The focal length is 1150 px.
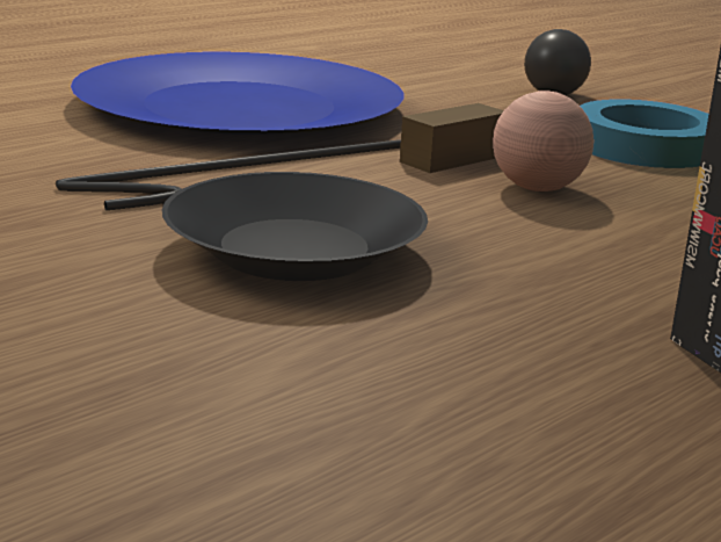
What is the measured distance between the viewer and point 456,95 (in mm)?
1021

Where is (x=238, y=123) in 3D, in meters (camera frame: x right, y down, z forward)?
(-0.094, -0.113, 0.881)

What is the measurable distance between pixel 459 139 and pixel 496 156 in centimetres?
5.4

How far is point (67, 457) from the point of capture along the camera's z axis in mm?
438

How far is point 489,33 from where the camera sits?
1316 mm

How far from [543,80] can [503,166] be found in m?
0.28

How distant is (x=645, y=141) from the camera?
0.84 meters

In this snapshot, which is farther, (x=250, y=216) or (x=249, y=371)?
(x=250, y=216)

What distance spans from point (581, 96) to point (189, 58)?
35.6cm

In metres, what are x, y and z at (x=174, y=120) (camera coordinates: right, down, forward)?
(-0.143, -0.116, 0.880)

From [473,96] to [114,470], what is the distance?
662 mm

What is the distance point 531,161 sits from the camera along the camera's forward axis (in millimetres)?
741

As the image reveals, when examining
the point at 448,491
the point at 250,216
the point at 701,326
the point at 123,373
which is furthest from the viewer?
the point at 250,216

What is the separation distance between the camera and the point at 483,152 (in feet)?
2.73

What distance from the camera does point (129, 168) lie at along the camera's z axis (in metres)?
0.78

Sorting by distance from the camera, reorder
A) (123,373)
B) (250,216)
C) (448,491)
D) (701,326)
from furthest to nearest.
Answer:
1. (250,216)
2. (701,326)
3. (123,373)
4. (448,491)

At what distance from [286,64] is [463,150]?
0.919 feet

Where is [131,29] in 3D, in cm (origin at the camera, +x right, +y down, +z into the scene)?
(-24.4, -25.7, 122.3)

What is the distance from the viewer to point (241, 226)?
670 mm

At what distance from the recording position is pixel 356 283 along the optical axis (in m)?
0.61

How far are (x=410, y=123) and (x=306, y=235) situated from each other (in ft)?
0.58

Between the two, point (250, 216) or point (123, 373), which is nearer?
point (123, 373)

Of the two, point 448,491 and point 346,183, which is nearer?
point 448,491
